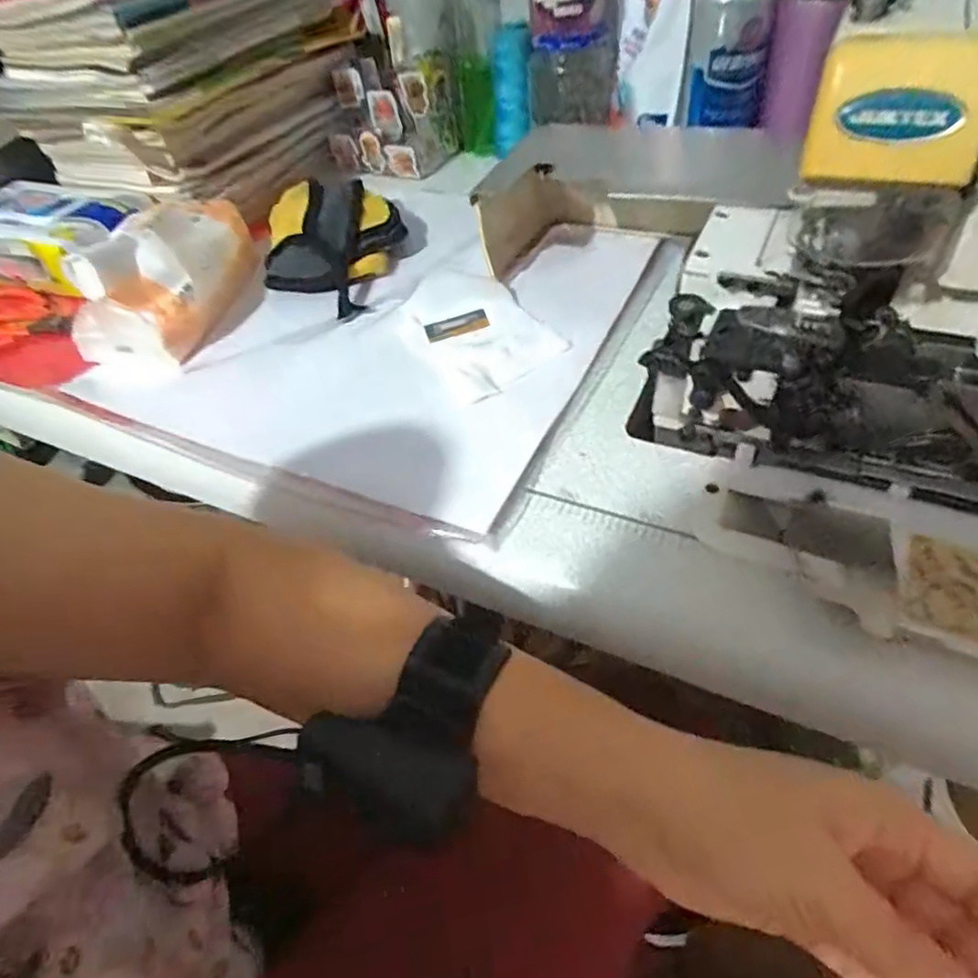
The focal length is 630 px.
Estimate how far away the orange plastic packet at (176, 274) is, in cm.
51.7
